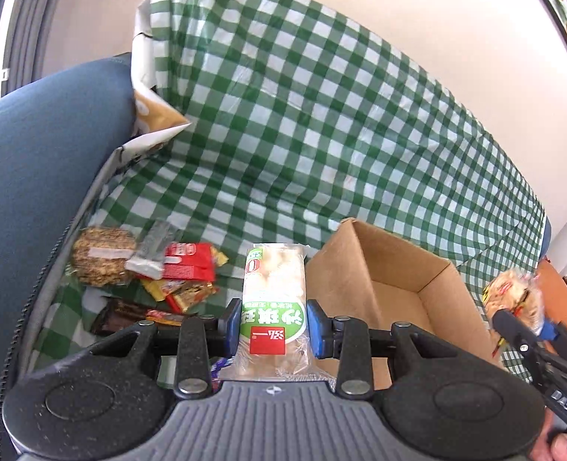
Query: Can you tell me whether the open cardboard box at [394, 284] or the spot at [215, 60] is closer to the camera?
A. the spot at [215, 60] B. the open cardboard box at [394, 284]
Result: A. the spot at [215, 60]
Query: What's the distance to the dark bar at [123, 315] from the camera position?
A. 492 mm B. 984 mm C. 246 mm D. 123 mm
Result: C. 246 mm
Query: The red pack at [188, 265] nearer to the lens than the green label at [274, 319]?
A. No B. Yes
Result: A. No
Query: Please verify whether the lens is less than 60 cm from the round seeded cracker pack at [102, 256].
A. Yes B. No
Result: A. Yes
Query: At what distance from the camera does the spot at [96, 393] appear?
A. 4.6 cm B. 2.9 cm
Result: A. 4.6 cm
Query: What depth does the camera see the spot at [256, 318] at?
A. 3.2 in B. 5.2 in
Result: B. 5.2 in
